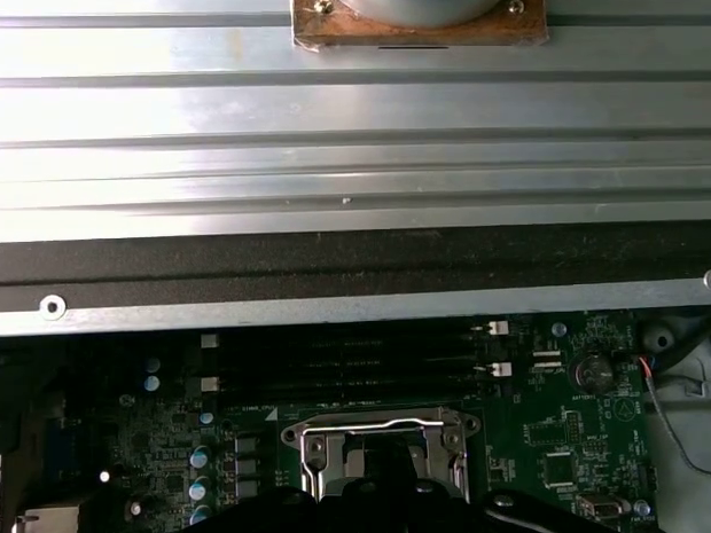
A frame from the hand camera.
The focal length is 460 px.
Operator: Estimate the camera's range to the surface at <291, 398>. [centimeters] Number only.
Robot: 23.2
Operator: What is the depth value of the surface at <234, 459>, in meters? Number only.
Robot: 0.226
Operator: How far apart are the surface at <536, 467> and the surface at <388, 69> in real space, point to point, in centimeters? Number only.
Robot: 24.8
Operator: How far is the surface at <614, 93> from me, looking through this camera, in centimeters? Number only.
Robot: 29.5
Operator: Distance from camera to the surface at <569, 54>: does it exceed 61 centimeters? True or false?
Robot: False
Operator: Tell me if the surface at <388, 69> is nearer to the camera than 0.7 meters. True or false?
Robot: True
